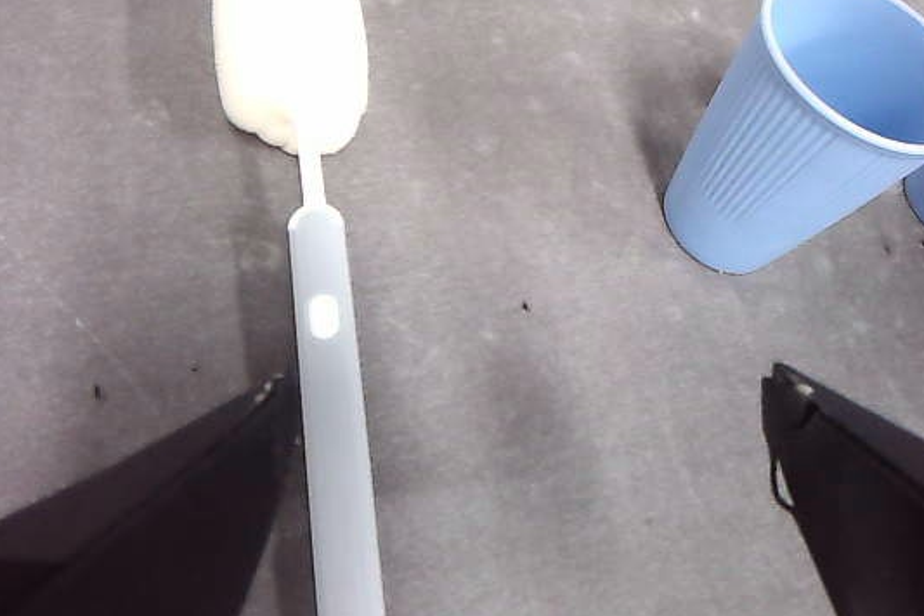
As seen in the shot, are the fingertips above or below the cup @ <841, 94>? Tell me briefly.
The fingertips appear below the cup @ <841, 94> in the shot.

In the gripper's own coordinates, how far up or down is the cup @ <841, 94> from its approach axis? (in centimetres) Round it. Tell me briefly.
Target offset 2 cm up.

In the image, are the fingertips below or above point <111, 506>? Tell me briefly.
In the image, the fingertips are above point <111, 506>.

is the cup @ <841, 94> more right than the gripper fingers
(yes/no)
Yes

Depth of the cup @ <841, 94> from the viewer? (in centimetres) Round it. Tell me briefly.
Close to 29 cm.

